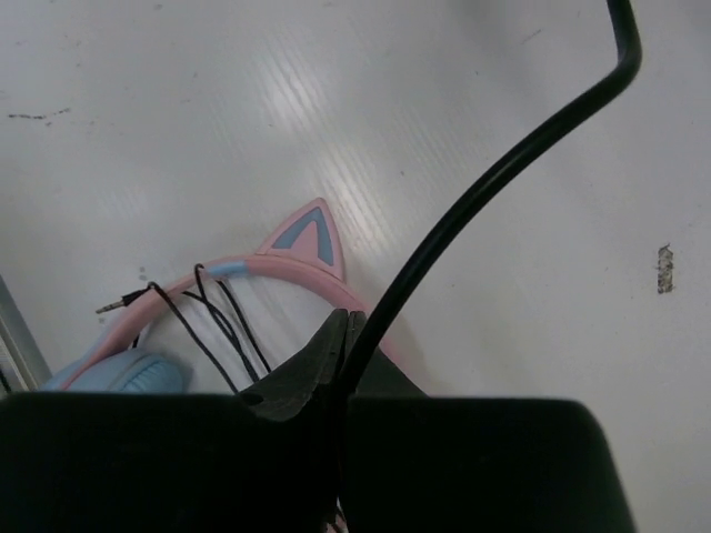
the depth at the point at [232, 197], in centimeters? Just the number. 28.0
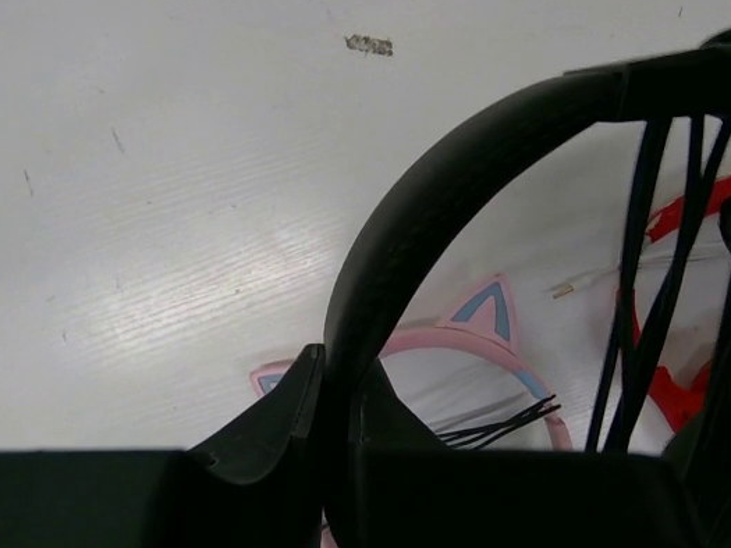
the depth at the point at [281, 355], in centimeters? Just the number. 36.3
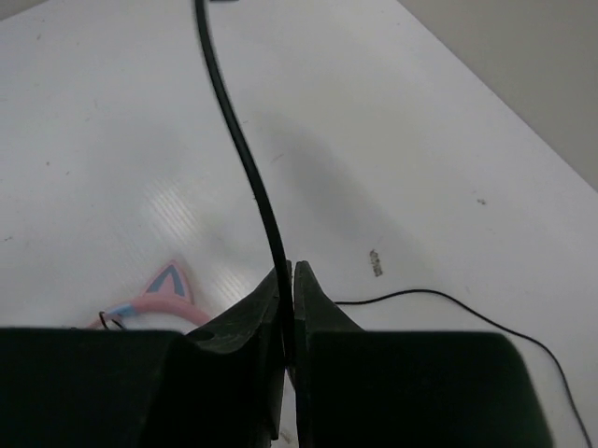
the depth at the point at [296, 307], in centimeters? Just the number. 9.5
